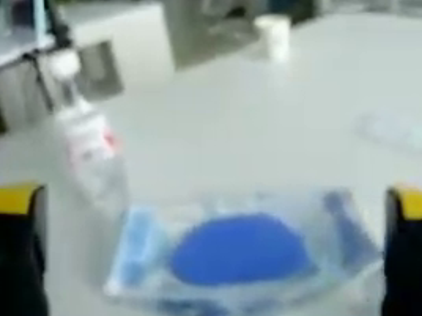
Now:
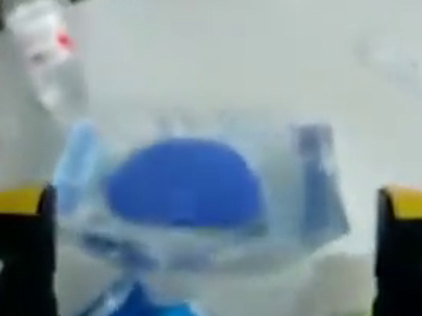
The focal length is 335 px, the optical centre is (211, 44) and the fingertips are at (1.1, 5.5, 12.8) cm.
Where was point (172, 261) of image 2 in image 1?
[244, 307]
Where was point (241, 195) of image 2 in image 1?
[288, 251]
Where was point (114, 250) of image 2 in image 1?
[190, 309]
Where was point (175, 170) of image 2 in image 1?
[228, 241]
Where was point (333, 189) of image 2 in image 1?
[361, 231]
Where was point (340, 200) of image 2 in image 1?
[370, 237]
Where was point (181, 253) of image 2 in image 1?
[250, 301]
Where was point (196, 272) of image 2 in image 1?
[267, 310]
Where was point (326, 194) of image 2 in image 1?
[357, 235]
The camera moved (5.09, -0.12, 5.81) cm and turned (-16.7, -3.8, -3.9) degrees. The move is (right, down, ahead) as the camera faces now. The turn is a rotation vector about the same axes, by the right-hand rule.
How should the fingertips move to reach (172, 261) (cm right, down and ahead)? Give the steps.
Match in image 1: (244, 307)
Lens distortion: too large to triangulate
Depth by eye ≈ 16.9 cm
Right of the camera ≈ -2.3 cm
Down from the camera ≈ 13.1 cm
From the fingertips = (right, down, depth) - fingertips = (-2.3, 13.1, 16.9) - (1.1, 5.5, 12.8) = (-3.4, 7.6, 4.1) cm
Between the fingers? no
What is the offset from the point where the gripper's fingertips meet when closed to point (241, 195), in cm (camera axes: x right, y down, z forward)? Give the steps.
Match in image 1: (288, 251)
Lens distortion: too large to triangulate
Depth by eye ≈ 20.4 cm
Right of the camera ≈ 2.0 cm
Down from the camera ≈ 10.0 cm
From the fingertips = (right, down, depth) - fingertips = (2.0, 10.0, 20.4) - (1.1, 5.5, 12.8) = (0.9, 4.5, 7.6) cm
Between the fingers? no
